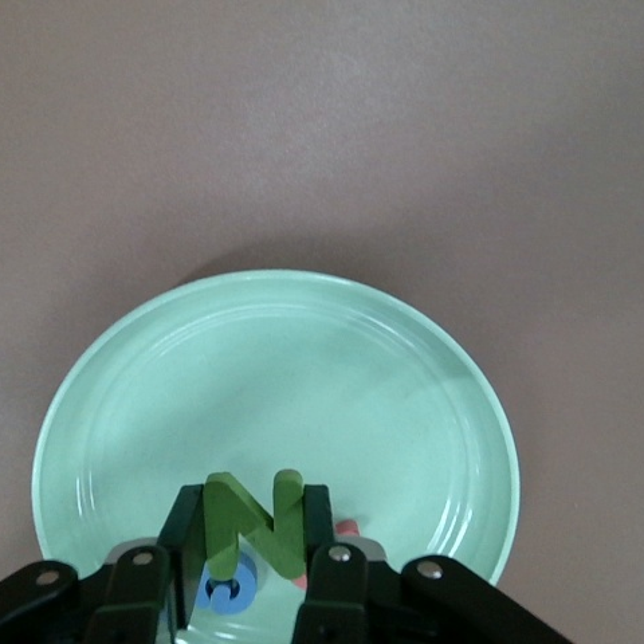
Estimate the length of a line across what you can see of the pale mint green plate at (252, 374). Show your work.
Real size ≈ 18.0 cm
Edges: (44, 420), (508, 428)
Size in pixels = √((508 − 44)² + (428 − 420)²) = 464 px
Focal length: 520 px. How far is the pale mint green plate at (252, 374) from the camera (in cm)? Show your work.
Depth = focal length × real size / size in pixels = 520 × 18.0 / 464 = 20.2 cm
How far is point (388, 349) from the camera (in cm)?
21.4
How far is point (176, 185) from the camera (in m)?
0.207
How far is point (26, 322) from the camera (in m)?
0.219
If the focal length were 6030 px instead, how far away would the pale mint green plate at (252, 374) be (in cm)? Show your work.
Depth = focal length × real size / size in pixels = 6030 × 18.0 / 464 = 233.9 cm
